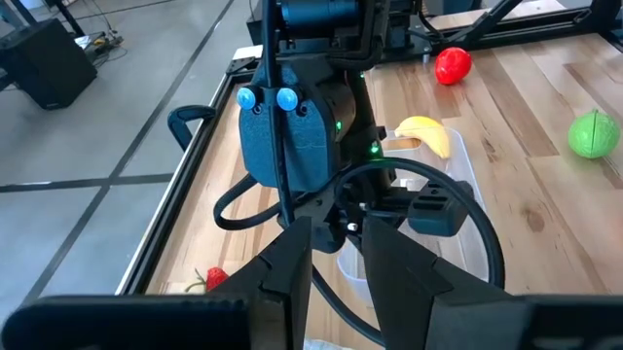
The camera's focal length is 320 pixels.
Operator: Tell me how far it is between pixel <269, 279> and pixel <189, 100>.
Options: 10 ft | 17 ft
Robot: 10 ft
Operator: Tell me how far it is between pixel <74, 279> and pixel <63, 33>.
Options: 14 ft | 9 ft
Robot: 9 ft
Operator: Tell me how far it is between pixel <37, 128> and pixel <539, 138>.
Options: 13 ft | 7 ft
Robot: 13 ft
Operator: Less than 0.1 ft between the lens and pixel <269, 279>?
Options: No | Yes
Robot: No
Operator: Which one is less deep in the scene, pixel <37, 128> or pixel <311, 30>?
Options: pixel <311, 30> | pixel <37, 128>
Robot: pixel <311, 30>
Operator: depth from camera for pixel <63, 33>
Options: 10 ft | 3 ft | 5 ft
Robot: 10 ft
